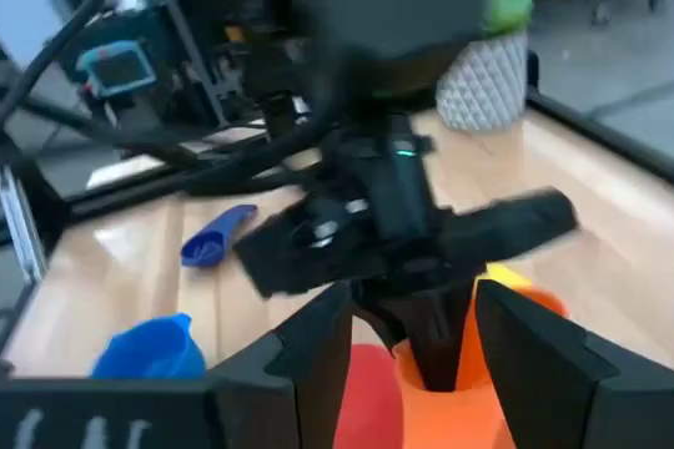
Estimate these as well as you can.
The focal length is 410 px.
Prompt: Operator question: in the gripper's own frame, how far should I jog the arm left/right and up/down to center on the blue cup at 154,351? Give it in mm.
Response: It's 202mm to the left and 167mm down.

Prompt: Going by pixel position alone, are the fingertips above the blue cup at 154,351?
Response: Yes.

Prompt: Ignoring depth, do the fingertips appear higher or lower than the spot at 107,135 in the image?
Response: The fingertips are lower in the image.

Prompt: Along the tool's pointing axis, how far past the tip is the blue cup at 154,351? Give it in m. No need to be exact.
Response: I'd say 0.19m.

